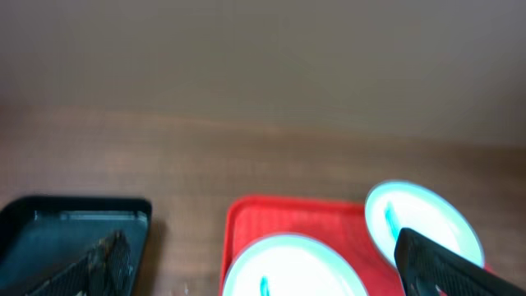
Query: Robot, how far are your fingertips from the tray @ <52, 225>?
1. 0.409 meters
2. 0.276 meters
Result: 1. 0.409 meters
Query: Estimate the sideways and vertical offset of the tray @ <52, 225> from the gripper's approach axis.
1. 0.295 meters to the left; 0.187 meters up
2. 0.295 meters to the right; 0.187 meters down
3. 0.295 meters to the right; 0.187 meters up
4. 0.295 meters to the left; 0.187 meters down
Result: 4. 0.295 meters to the left; 0.187 meters down
